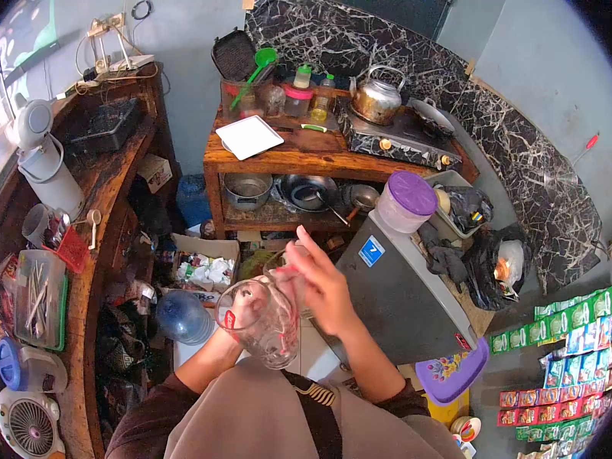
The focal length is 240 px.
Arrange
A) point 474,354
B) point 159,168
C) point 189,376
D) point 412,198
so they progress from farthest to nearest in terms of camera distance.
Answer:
point 159,168 > point 474,354 > point 412,198 > point 189,376

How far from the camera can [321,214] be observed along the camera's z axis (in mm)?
1293

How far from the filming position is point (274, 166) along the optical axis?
2.901 ft

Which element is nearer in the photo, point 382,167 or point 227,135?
point 227,135

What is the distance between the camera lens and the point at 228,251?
1469mm

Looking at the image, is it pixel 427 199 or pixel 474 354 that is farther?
pixel 474 354

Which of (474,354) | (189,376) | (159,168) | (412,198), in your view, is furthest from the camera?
(159,168)

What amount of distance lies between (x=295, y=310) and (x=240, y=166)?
71.9 cm

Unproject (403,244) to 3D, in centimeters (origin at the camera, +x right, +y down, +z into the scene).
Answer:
(26.9, 4.0, 60.5)

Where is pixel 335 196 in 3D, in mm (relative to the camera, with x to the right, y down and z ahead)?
(169, -190, 1347)

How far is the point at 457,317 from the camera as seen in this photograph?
1.664ft

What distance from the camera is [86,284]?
0.463 m

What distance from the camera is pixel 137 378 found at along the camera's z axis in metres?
0.619

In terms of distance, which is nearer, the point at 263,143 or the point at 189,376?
the point at 189,376

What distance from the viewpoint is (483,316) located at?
0.520m

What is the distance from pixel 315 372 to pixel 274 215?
3.208ft

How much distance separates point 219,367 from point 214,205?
851 mm

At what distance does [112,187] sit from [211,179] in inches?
16.26

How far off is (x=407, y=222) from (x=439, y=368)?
69.9 cm

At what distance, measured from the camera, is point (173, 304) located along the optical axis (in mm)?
979

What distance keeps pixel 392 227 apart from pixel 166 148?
1.235m

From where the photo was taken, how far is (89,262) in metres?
0.502

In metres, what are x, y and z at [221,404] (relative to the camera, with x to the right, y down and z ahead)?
(-0.089, 0.190, 0.191)
